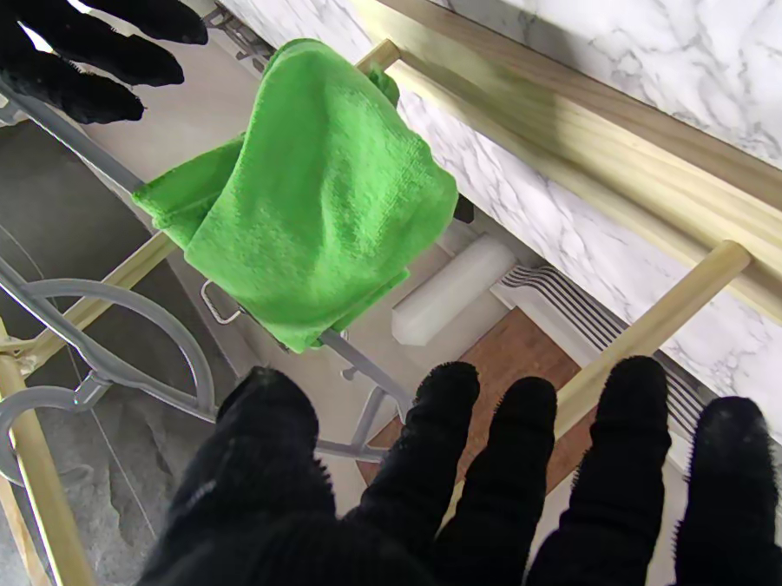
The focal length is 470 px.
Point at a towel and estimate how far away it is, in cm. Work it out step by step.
Location: (301, 211)
Edges: (219, 285), (396, 110)
Apparent size = √((396 − 219)² + (285 − 110)²) = 249 px
Physical size ≈ 14.2 cm
Depth = focal length × physical size ÷ apparent size = 470 × 14.2 ÷ 249 = 26.8 cm
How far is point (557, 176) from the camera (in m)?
0.29
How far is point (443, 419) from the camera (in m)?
0.12
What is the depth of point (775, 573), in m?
0.10
